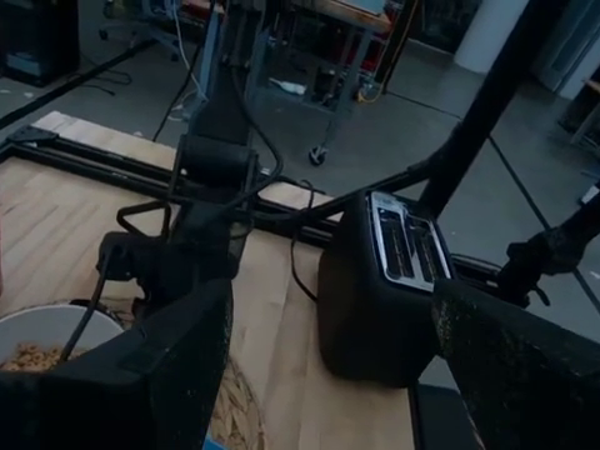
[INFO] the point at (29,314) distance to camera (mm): 413
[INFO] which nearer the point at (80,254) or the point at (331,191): point at (80,254)
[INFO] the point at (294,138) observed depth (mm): 3137
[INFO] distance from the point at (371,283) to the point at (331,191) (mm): 2219
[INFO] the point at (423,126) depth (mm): 4264
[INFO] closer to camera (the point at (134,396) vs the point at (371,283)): point at (134,396)
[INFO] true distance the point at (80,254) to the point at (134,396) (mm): 619
